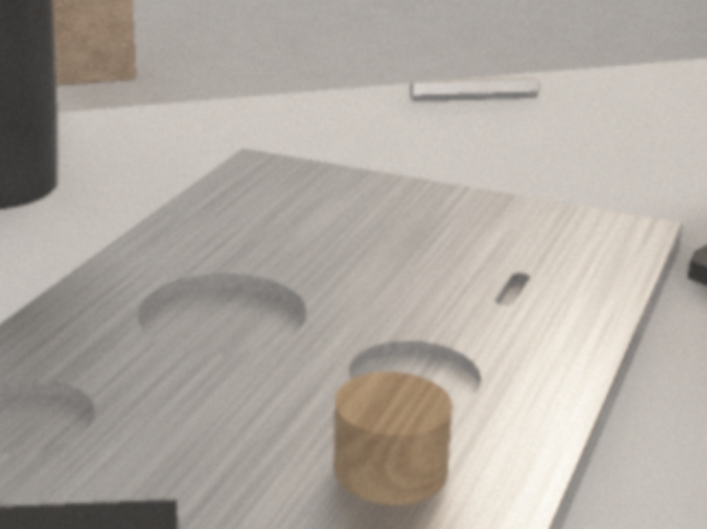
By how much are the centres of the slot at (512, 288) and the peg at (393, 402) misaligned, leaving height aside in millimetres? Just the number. 98
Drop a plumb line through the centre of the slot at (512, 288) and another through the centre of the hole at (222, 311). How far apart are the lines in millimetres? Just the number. 85
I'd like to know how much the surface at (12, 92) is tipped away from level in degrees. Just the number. 88
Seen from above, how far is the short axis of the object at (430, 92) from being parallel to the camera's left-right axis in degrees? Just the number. 81
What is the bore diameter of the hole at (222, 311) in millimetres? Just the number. 48
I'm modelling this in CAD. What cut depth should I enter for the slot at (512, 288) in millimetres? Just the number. 4
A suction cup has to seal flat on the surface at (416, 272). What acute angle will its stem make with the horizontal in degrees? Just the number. 90
